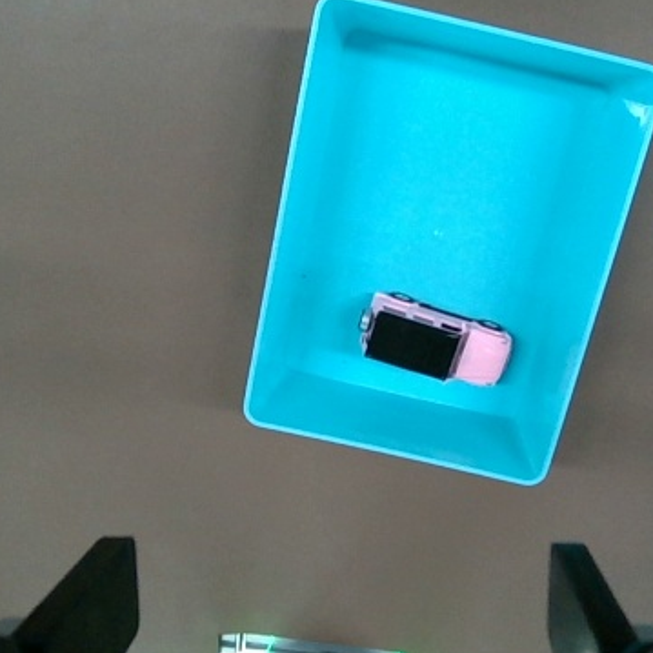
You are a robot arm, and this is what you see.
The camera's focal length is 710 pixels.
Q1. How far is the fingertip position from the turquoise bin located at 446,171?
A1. 45 centimetres

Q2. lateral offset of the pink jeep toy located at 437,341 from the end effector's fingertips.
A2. right: 5 centimetres

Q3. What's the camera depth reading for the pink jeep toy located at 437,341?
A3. 57 centimetres

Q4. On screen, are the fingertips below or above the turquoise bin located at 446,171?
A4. below

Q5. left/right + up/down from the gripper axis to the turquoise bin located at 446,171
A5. right: 6 centimetres; up: 12 centimetres

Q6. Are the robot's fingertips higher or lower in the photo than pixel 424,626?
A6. higher

